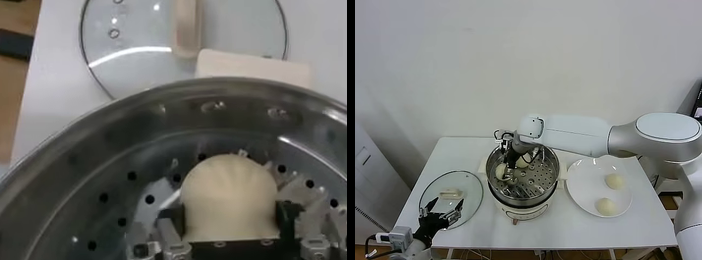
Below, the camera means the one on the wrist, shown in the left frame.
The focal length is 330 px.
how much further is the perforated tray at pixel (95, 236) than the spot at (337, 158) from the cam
~40 millimeters

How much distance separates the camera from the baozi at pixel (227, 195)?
~212 millimeters

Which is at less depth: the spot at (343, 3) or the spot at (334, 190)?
The spot at (334, 190)

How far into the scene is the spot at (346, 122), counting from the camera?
~174 millimeters

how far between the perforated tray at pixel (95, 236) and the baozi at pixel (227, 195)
~102 millimeters

